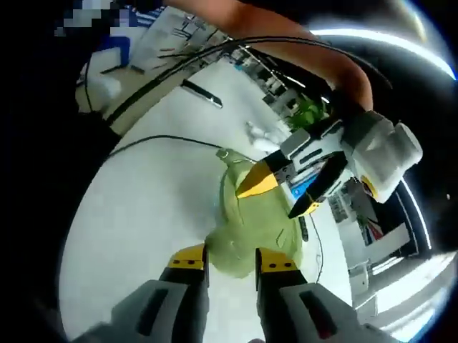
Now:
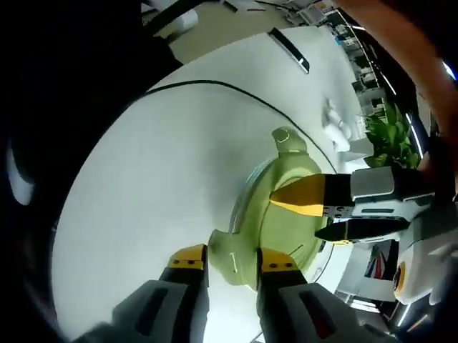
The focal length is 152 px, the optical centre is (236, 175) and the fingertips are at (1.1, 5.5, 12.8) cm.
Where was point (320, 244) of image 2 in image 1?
[300, 226]
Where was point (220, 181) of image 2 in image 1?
[193, 209]
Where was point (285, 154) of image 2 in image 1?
[232, 164]
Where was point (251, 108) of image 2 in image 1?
[192, 149]
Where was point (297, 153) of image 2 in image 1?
[240, 162]
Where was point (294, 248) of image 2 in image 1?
[277, 234]
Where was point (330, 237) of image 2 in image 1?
[301, 210]
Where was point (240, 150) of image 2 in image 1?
[197, 182]
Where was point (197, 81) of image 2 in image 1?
[141, 140]
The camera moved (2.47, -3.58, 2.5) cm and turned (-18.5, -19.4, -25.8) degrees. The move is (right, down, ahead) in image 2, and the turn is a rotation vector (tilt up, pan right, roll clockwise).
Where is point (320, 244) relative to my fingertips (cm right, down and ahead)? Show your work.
In image 1: (300, 226)
Lens distortion: too large to triangulate
Depth ≈ 18.6 cm
Right of the camera ≈ 12.6 cm
Down from the camera ≈ 10.4 cm
From the fingertips = (right, down, depth) - fingertips = (12.6, 10.4, 18.6) - (1.1, 5.5, 12.8) = (11.5, 4.9, 5.8) cm
Between the fingers? no
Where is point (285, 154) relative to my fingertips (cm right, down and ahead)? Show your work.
In image 1: (232, 164)
Lens distortion: small
With the camera's turn undone = (232, 164) rotated by (18.5, 19.4, 25.8) degrees = (304, 123)
Disparity in y = 123 - 154 = -31 px
Pixels from centre = 123 - 175 = -52 px
Depth = (focal length · move down - pixels from centre · move ahead) / disparity = (152 · (-3.58) - (-52) · 2.5) / (-31) = (-544.16 - (-130)) / (-31) = -414.16 / (-31) = 13.4 cm
Right of the camera ≈ 4.6 cm
Down from the camera ≈ -1.9 cm
From the fingertips = (right, down, depth) - fingertips = (4.6, -1.9, 13.4) - (1.1, 5.5, 12.8) = (3.5, -7.4, 0.6) cm
Between the fingers? no
